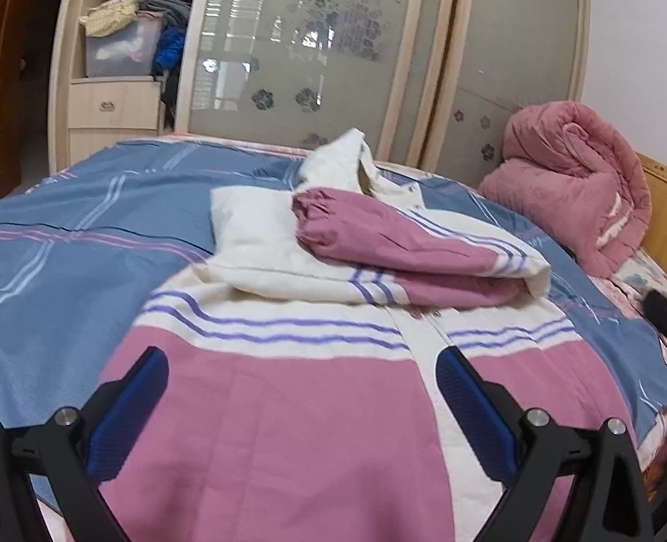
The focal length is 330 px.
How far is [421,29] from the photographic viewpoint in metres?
1.001

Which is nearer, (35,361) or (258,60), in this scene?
(35,361)

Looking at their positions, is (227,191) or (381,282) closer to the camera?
(381,282)

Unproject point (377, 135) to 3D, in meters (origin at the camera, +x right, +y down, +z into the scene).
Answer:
(0.178, -0.524, 1.187)

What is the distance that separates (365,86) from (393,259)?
0.997 metres

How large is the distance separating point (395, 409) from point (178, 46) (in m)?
1.252

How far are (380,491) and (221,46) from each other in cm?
124.0

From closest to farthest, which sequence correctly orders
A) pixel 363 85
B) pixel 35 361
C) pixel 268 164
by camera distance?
pixel 35 361
pixel 268 164
pixel 363 85

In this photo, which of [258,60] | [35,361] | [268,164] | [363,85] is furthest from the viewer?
[363,85]

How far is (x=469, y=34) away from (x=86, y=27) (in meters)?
1.565

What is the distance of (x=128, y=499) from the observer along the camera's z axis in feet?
0.388

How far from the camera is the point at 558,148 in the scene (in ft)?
2.739

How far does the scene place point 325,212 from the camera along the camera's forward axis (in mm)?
366

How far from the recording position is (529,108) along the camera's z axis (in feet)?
3.166

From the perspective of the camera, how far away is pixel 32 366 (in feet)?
0.512

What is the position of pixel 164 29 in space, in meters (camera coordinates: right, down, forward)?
(-0.613, -0.906, 0.853)

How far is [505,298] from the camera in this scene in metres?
0.417

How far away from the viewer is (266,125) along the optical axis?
1.089m

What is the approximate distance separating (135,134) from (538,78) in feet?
6.026

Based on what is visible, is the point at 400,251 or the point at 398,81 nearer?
the point at 400,251

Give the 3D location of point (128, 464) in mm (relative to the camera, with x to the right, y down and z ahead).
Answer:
(-111, 112, 133)

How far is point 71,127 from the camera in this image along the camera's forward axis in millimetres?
931

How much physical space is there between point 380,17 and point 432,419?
126.8 centimetres
